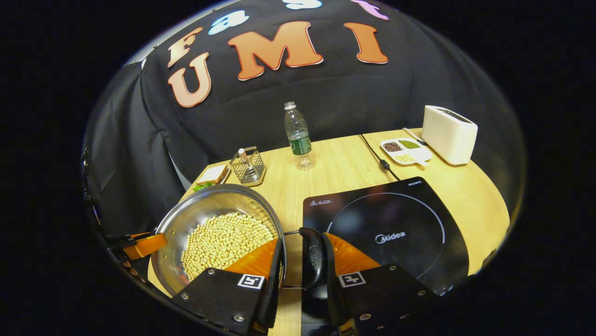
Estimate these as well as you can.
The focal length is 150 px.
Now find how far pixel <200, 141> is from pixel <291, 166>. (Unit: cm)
~57.5 centimetres
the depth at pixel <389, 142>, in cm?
~47.8 centimetres
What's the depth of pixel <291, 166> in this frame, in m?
~0.537 metres
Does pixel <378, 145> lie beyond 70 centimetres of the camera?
no
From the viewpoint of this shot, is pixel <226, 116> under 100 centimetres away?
yes
